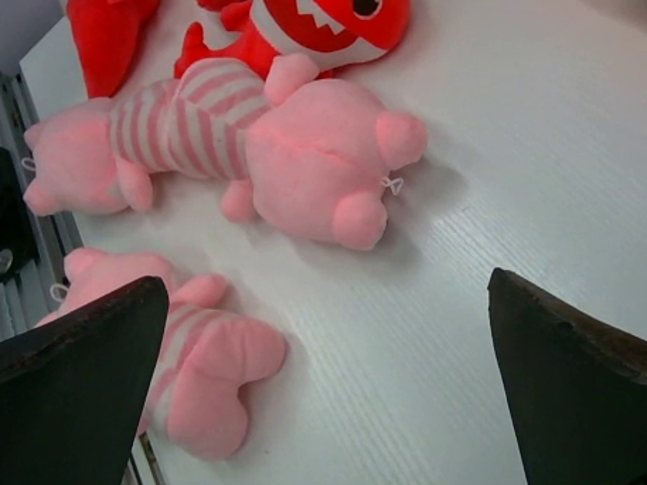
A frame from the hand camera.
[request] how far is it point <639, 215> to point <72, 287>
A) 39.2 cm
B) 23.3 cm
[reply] A
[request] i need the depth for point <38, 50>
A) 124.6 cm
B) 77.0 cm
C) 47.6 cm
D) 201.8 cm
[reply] B
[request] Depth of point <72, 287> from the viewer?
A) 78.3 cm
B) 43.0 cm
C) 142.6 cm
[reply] B
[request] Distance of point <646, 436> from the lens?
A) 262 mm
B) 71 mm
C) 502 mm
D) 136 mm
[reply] B
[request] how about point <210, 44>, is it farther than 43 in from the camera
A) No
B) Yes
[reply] A
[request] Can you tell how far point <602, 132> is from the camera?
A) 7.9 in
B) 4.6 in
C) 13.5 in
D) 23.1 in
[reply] C
